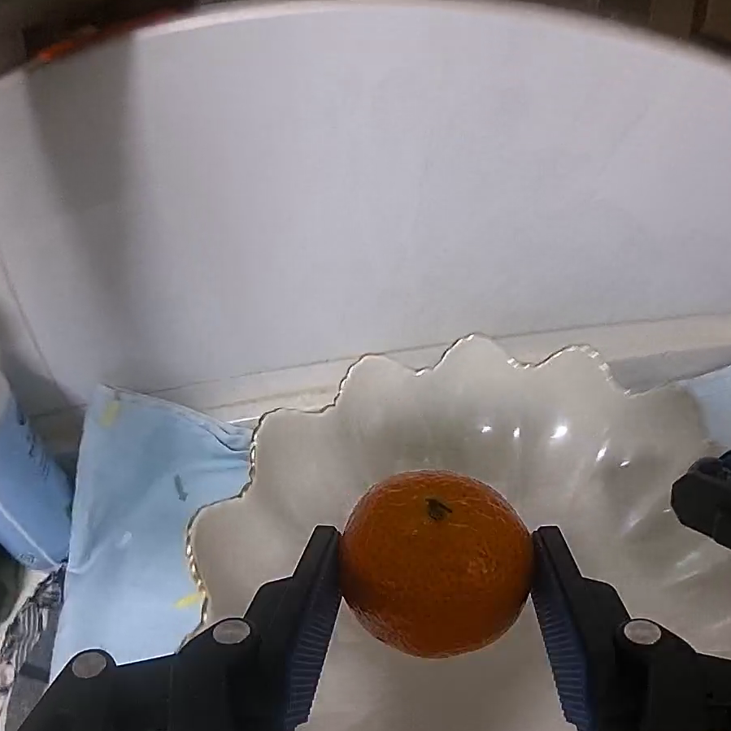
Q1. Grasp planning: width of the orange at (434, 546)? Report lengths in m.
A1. 0.042

